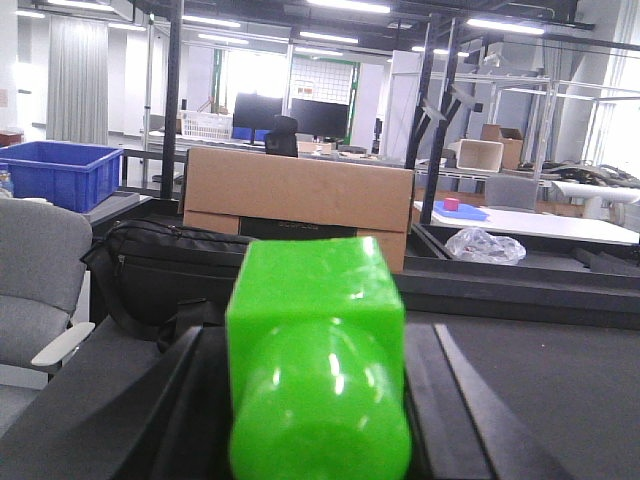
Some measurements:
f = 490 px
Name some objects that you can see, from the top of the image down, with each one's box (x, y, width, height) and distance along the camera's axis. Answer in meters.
blue plastic crate: [0, 141, 123, 72]; 1.447 m
cardboard box: [184, 148, 229, 124]; 0.962 m
gray chair: [0, 198, 93, 238]; 1.177 m
black bag: [82, 219, 171, 132]; 0.805 m
clear plastic bag: [446, 227, 80, 38]; 1.714 m

